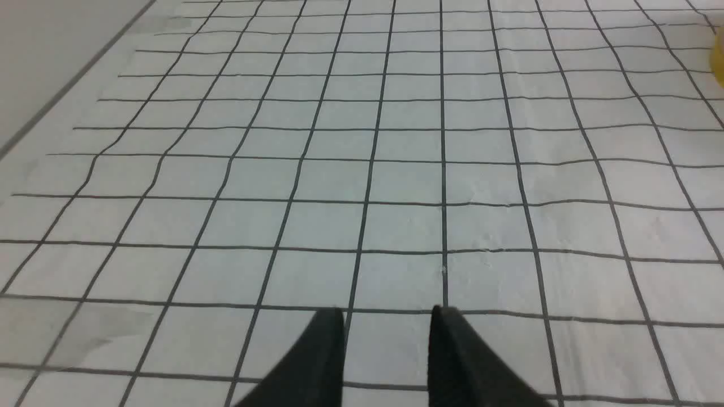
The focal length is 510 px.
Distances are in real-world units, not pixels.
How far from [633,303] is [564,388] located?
63 mm

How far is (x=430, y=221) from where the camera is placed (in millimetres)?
304

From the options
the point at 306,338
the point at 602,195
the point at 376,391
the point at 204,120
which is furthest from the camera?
the point at 204,120

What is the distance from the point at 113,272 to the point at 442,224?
188 mm

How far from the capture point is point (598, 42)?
0.449m

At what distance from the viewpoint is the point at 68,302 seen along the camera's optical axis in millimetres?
273

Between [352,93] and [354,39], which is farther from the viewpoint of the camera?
[354,39]

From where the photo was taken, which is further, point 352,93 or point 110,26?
point 110,26

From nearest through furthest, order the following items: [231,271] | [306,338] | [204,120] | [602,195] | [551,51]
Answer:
[306,338], [231,271], [602,195], [204,120], [551,51]

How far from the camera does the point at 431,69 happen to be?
1.410ft

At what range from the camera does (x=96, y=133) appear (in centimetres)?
38.8

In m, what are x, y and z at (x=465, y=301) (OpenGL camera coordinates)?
(0.051, -0.047, -0.262)

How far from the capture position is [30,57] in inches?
17.49

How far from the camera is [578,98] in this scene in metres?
0.388

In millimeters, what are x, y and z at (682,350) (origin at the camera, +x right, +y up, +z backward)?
(146, -65, -236)

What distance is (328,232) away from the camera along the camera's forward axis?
11.87 inches

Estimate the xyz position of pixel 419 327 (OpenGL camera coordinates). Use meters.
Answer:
(0.027, -0.058, -0.252)

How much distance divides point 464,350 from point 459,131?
0.289m

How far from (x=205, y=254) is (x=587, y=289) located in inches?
8.22

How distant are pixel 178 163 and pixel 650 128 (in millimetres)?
329

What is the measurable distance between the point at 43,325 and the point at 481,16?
17.26 inches

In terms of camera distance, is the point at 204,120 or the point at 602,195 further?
the point at 204,120

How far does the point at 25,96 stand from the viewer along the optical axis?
1.412 feet
